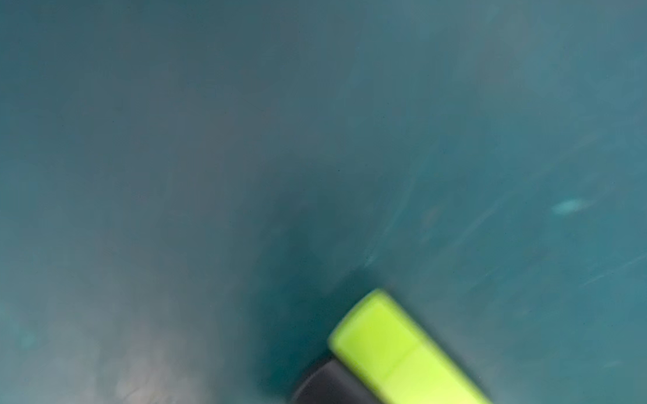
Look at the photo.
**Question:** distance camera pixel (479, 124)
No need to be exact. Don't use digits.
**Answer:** eleven centimetres

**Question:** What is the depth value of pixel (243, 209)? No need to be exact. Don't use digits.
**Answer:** ten centimetres

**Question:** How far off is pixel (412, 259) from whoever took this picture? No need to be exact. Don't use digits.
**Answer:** eleven centimetres

